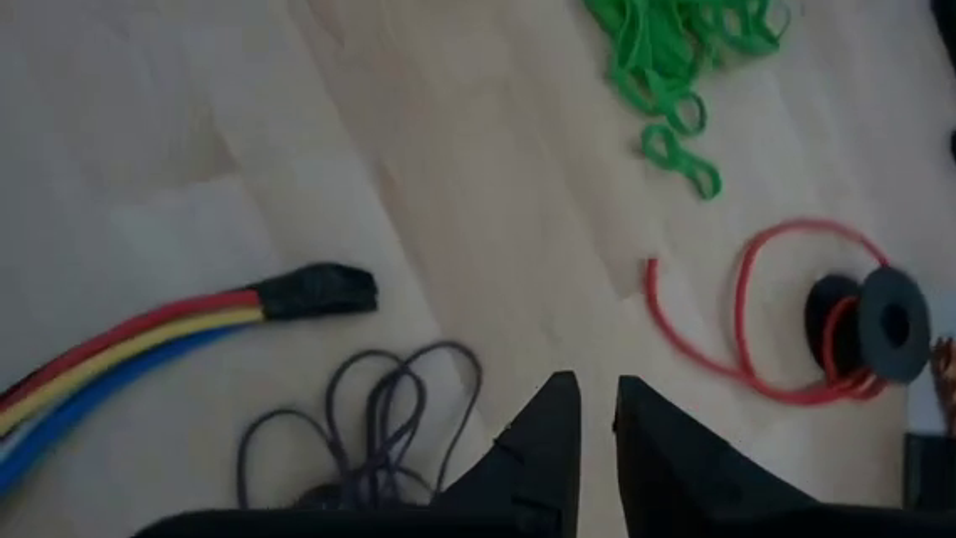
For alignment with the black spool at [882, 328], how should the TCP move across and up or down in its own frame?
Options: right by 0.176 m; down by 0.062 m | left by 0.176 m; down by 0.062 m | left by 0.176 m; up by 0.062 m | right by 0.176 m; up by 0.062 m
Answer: right by 0.176 m; down by 0.062 m
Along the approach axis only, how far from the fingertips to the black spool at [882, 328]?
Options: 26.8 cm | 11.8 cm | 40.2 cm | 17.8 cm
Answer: 17.8 cm
